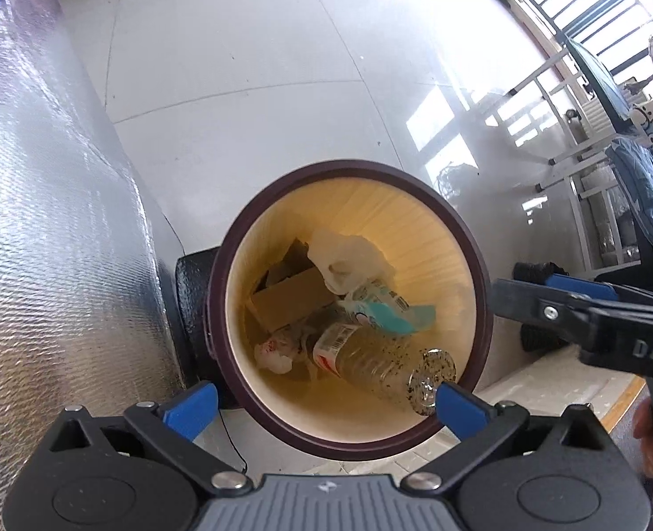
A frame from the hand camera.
point (283, 154) vs point (431, 419), which is further away point (283, 154)
From where the camera sits, does point (152, 421) lie nearer than point (155, 397)? (yes/no) yes
Please report how much more distance separates the camera from point (597, 383) than from the trash bin at (349, 445). about 29.5 cm
camera to point (389, 111) longer than camera to point (312, 432)? (yes/no) yes
